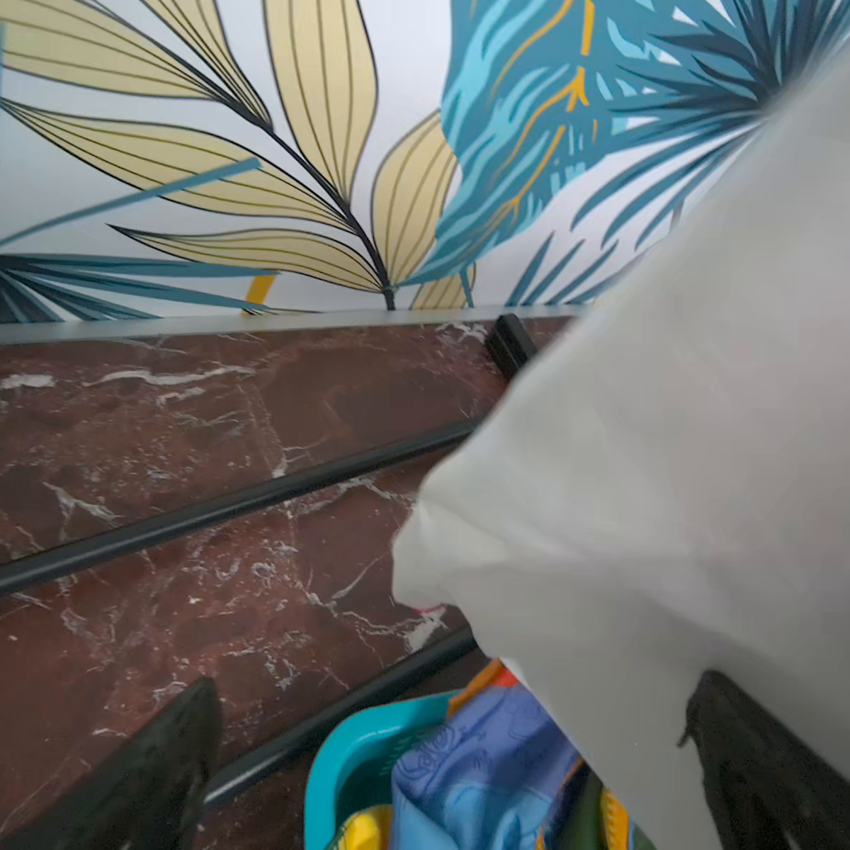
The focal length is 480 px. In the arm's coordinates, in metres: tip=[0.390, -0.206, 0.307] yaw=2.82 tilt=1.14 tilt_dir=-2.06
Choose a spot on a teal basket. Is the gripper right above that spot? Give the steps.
Teal basket: at (366, 745)
Going straight down, the gripper lands at: (326, 758)
Offset right in the image ≈ 0.019 m
Offset up in the image ≈ 0.005 m
Image right, in the arm's axes = (cos(yaw), sin(yaw)) = (cos(2.82), sin(2.82)) = (-0.949, 0.316)
Image up, in the arm's axes = (-sin(yaw), cos(yaw)) = (-0.316, -0.949)
Move = offset right × image right + offset up × image up = 0.019 × (-0.949, 0.316) + 0.005 × (-0.316, -0.949) = (-0.020, 0.001) m
Goal = tip + move = (0.390, -0.206) + (-0.020, 0.001) = (0.370, -0.205) m
Distance to move = √((-0.020)² + 0.001²) = 0.02002 m
Lined up (within 0.02 m)? 0.02002 ≥ 0.02, so no
